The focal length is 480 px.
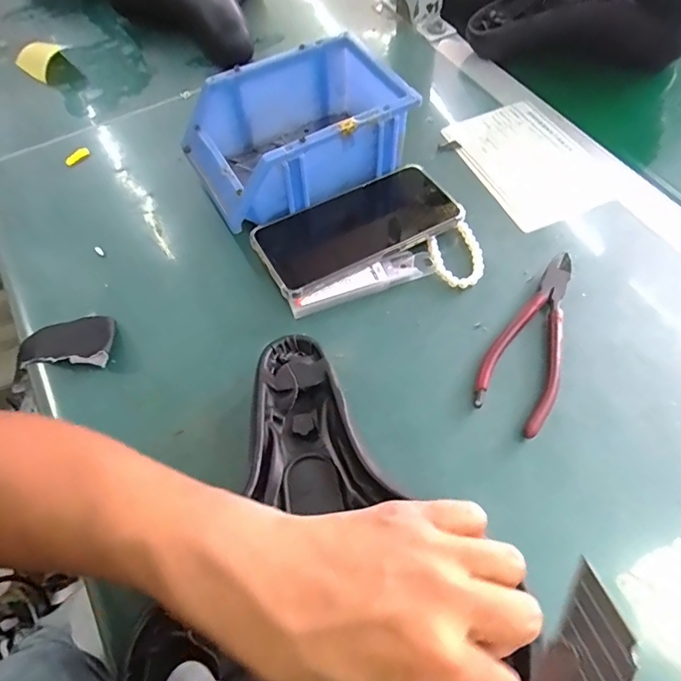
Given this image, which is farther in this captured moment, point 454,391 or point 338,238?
point 338,238

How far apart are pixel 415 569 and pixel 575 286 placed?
0.283 meters

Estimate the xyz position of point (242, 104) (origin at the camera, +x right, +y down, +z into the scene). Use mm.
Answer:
(-89, -214, 434)

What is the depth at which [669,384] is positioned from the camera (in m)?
0.337

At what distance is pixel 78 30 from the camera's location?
2.055 feet

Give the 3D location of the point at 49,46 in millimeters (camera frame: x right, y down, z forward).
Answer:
(-341, -345, 563)

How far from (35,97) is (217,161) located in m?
0.336

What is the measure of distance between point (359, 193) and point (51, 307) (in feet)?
0.888

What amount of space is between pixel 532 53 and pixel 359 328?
41.8 cm

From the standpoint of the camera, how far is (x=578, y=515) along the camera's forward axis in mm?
299

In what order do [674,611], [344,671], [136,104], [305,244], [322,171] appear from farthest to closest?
[136,104], [305,244], [322,171], [674,611], [344,671]

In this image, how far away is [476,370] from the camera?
34.5 centimetres

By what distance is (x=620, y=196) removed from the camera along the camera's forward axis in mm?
435

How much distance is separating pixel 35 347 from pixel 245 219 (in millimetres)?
188

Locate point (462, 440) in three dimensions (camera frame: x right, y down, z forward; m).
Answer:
(0.082, 0.067, 0.322)

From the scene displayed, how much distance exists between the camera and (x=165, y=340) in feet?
1.266

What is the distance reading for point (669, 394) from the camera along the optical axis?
33.4 cm

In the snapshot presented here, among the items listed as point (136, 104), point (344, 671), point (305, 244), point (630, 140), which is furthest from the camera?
point (630, 140)

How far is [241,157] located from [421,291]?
0.770 ft

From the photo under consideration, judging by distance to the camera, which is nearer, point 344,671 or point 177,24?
point 344,671

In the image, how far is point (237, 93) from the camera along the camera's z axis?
16.71 inches

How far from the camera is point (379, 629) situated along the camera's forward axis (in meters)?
0.162

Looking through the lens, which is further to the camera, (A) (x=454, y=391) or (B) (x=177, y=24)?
(B) (x=177, y=24)
